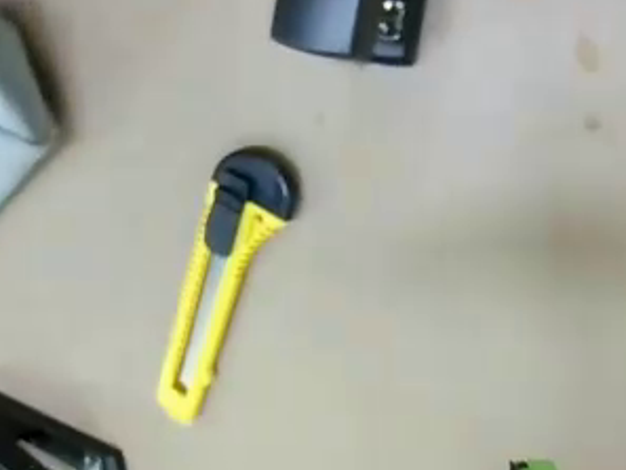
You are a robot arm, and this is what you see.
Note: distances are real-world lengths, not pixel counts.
Operator: Now find how far the point at <121, 412> is from the point at <294, 163>.
Robot: 183mm
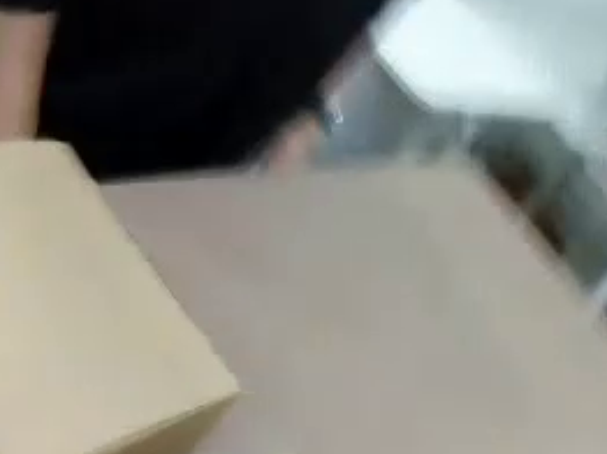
Operator: Now find how far the point at <499, 337> is from the point at <235, 251>.
Robot: 334mm
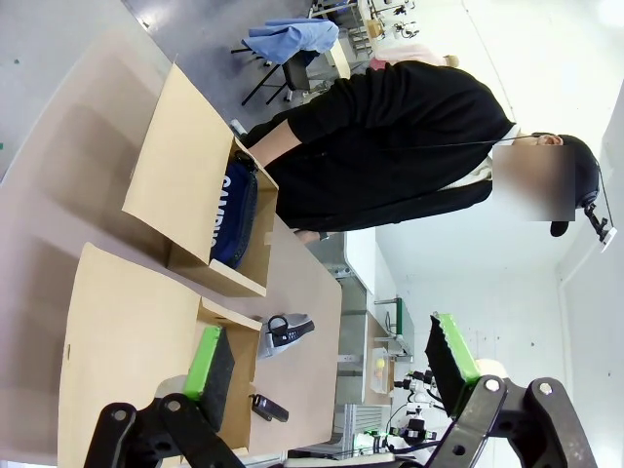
Operator: Now find how far the point at <392, 336> is from the point at <344, 386>.
Robot: 484mm
